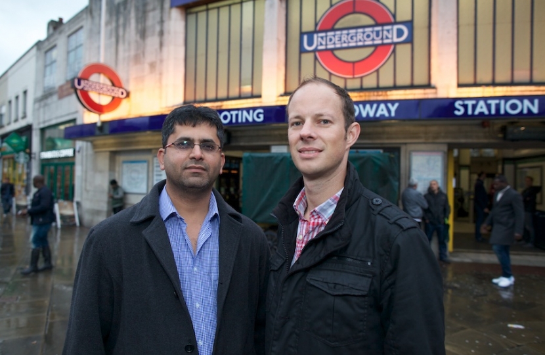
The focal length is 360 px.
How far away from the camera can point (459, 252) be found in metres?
9.33

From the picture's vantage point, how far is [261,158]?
7750 mm

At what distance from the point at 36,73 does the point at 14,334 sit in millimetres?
17328

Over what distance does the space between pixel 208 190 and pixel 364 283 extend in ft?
3.41

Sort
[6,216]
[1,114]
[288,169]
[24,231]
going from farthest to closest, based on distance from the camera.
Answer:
[1,114], [6,216], [24,231], [288,169]

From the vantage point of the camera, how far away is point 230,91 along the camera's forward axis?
10.6 m

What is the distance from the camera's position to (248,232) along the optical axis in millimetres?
2162

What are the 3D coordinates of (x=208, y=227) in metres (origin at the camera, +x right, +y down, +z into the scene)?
(-0.37, 0.28, 2.08)

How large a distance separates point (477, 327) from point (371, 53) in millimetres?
6588

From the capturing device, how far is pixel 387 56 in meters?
8.86

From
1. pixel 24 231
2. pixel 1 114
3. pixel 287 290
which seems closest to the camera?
pixel 287 290

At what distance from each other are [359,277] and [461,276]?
6.85 meters

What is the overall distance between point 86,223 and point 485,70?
536 inches

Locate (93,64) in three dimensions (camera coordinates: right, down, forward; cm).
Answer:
(-566, -358, 1145)

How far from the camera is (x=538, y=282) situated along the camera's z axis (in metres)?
6.90

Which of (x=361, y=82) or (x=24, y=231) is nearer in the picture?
(x=361, y=82)

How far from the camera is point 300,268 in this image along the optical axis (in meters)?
1.61

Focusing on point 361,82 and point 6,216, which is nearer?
point 361,82

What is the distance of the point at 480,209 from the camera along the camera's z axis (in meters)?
11.0

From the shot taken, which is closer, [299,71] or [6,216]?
[299,71]

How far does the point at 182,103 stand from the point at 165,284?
32.9ft

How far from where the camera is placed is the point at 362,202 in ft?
5.52

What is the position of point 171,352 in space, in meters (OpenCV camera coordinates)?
(-0.48, 0.83, 1.73)
